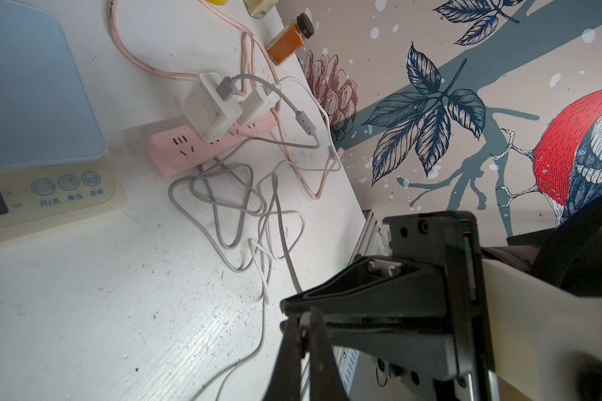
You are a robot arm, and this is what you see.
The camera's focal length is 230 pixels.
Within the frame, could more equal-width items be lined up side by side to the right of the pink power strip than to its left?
yes
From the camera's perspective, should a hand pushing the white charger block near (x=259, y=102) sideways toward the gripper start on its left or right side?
left
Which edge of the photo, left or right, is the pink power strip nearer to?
left
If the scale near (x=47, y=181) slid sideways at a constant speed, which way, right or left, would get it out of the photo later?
right
